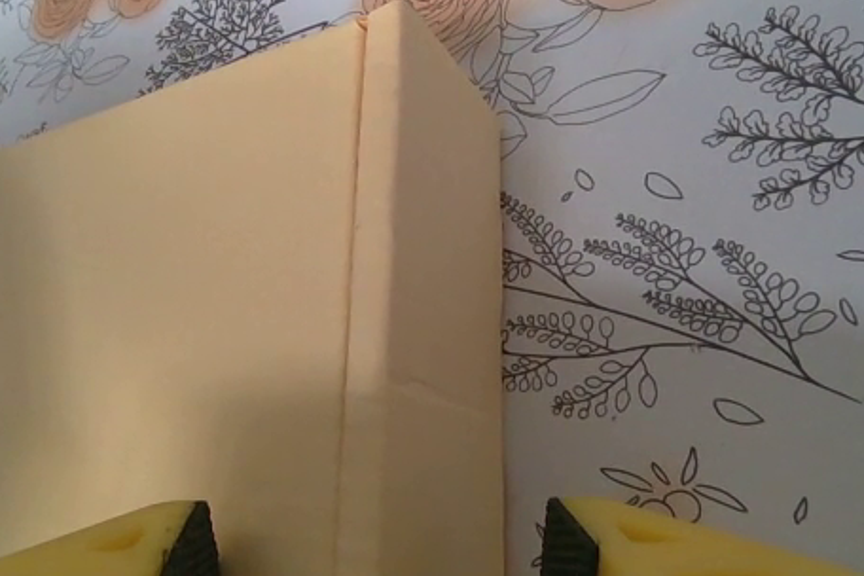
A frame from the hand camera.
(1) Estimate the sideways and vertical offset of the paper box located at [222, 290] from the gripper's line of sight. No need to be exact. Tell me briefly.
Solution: 23 millimeters left and 22 millimeters up in the gripper's frame.
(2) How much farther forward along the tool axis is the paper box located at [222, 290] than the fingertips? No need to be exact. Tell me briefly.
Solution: 25 millimeters forward.
